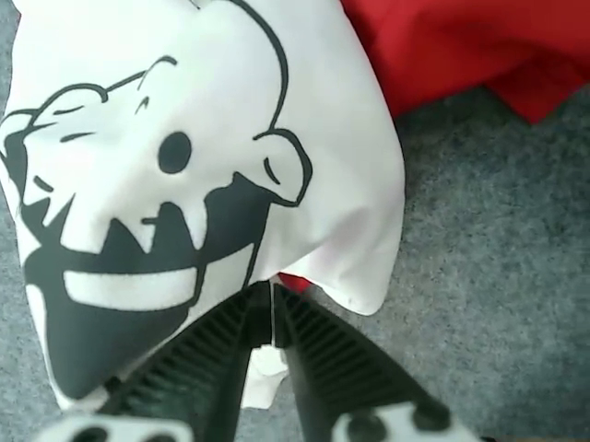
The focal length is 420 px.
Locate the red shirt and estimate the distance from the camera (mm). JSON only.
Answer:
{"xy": [461, 47], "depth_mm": 147}

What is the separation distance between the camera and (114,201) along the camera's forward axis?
0.339ft

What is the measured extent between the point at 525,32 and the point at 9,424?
1.094ft

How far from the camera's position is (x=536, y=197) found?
18.2 centimetres

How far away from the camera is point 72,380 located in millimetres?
95

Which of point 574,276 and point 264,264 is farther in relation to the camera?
point 574,276

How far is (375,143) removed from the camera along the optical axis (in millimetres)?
140

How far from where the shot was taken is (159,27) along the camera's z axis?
0.483 ft

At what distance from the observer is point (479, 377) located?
202 mm

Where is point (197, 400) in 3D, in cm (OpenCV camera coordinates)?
(-1.8, 3.4, 7.9)

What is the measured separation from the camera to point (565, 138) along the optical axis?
17.6 cm

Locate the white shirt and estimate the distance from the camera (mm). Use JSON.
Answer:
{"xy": [185, 138], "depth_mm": 110}

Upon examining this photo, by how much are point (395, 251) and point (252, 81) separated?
8.7cm

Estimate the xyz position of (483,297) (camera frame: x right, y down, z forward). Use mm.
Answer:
(88, 35, 194)

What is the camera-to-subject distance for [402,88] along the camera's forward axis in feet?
0.520

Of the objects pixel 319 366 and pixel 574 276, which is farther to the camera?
pixel 574 276

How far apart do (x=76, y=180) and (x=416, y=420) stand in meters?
0.098

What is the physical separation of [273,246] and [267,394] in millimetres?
110

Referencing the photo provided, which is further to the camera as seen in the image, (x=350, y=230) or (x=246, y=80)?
(x=350, y=230)
